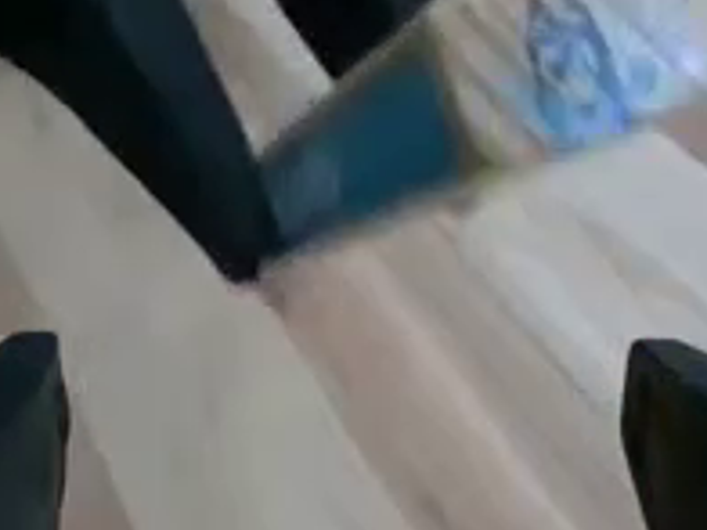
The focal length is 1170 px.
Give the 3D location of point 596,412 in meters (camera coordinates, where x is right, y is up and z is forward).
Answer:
(0.084, -0.051, 0.423)

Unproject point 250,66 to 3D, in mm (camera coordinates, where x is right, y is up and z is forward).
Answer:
(-54, 104, 605)

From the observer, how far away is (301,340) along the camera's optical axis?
47.9cm

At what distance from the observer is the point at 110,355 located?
499 mm

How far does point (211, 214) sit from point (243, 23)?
50.3 centimetres

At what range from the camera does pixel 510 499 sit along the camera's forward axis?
409 millimetres

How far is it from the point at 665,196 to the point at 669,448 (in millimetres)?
389

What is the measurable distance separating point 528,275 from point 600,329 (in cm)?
3.9

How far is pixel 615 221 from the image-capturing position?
0.475 meters

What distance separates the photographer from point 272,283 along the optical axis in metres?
0.501

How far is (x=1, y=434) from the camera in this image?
3.33 inches

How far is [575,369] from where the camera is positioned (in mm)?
437

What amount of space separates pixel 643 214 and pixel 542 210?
40mm

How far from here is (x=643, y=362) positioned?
0.108 m

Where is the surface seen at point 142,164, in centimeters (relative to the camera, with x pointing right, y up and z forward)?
(-2.7, 1.3, 14.9)

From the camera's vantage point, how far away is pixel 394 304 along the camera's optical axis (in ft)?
1.565
